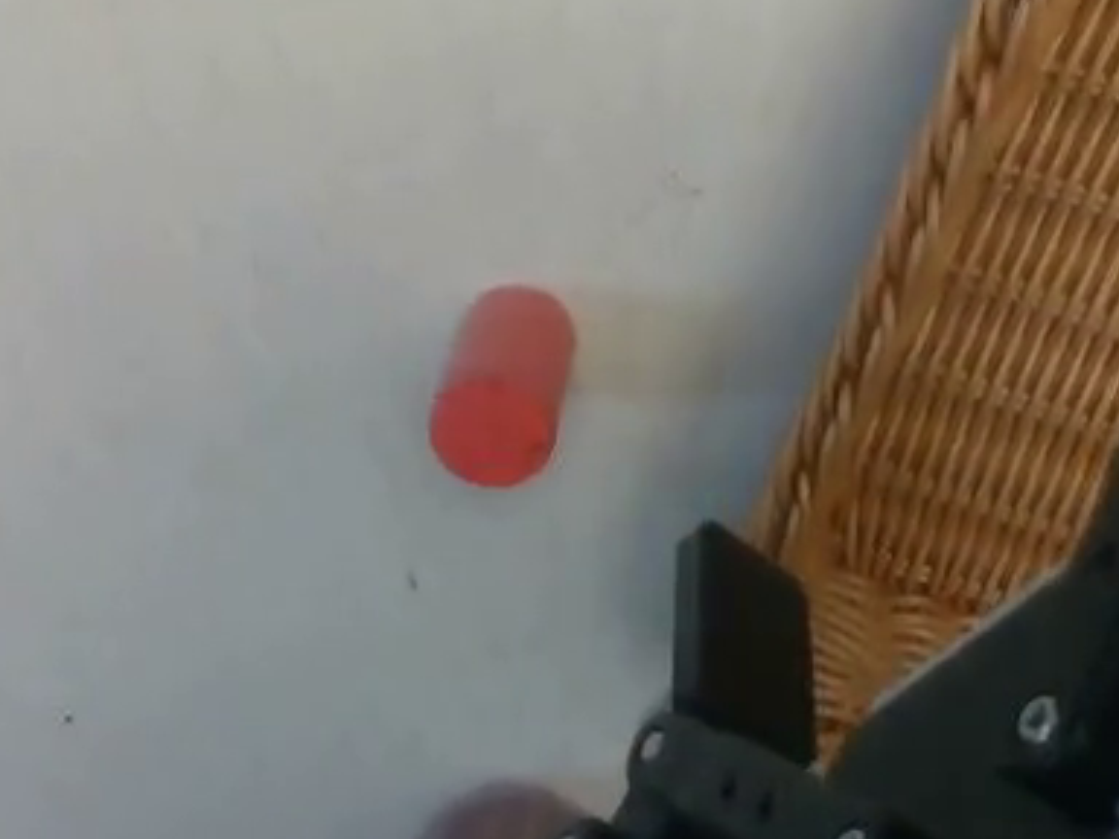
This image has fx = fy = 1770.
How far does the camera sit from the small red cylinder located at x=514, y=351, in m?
0.413 m.
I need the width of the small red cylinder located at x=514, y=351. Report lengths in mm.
27 mm.
